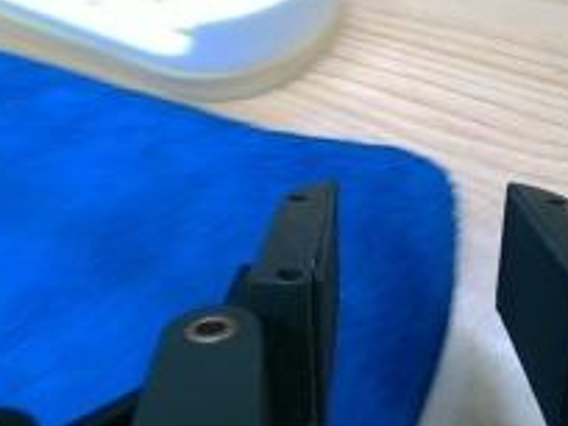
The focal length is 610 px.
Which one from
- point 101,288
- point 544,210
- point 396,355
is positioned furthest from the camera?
point 101,288

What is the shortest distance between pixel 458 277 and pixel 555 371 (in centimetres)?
5.5

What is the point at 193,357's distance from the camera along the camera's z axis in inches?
2.64

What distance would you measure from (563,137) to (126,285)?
0.362 ft

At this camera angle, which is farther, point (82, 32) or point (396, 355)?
point (82, 32)

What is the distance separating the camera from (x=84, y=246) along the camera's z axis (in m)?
0.148

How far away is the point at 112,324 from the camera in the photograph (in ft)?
0.448

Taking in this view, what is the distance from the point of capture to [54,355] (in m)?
0.135

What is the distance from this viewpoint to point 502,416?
113mm

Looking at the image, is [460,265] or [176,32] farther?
[176,32]

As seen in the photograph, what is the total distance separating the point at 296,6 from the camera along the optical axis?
15.2 centimetres

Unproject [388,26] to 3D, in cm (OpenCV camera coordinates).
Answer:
(3.1, -5.4, 17.4)

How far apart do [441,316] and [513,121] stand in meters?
0.058

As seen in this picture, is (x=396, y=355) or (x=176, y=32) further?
(x=176, y=32)

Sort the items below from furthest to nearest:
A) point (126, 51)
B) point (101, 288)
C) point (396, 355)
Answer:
point (126, 51) → point (101, 288) → point (396, 355)

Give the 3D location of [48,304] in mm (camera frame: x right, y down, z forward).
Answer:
(-51, 20, 142)

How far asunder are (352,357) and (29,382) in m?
0.067

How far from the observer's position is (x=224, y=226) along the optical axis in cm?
14.4

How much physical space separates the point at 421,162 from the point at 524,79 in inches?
1.67

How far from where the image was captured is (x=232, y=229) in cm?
14.3

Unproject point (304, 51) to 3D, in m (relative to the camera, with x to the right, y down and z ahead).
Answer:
(0.006, -0.043, 0.163)

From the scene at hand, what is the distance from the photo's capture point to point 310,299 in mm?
75

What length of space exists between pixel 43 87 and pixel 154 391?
13.5 centimetres
